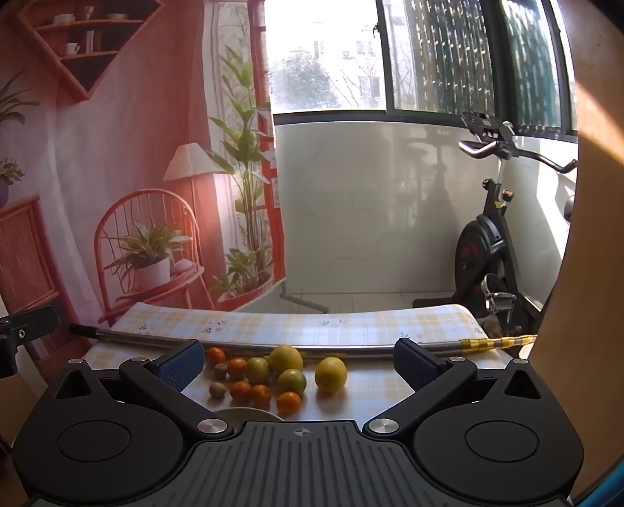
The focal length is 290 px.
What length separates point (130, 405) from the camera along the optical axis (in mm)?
59

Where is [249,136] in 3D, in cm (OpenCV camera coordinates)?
(-20.3, -57.3, 112.0)

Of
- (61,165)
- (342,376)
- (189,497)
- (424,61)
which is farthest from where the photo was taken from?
(424,61)

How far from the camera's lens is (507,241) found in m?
0.92

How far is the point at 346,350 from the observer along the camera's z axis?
0.52m

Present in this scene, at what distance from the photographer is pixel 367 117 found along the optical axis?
1.33 meters

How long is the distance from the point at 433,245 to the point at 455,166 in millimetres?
463

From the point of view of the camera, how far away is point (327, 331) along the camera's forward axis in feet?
2.04

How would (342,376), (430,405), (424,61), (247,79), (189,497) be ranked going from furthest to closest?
(424,61)
(247,79)
(342,376)
(430,405)
(189,497)

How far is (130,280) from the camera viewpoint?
0.84 m

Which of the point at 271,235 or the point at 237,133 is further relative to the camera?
the point at 271,235

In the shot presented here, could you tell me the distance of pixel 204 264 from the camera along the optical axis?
1.09 meters

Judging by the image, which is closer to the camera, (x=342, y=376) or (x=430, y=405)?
(x=430, y=405)

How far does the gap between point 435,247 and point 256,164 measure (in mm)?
1062

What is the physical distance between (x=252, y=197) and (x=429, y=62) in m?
1.32

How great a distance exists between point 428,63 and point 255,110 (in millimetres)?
1086

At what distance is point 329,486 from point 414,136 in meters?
1.58

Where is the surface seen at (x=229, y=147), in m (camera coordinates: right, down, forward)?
(-0.267, -0.494, 1.053)

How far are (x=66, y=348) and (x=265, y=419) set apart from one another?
2.317 feet

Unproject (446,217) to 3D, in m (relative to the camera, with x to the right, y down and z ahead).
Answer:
(0.822, -0.307, 1.448)

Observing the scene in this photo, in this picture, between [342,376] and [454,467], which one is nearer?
[454,467]

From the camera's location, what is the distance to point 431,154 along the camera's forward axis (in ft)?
4.35

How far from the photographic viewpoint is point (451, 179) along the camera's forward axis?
1359 millimetres
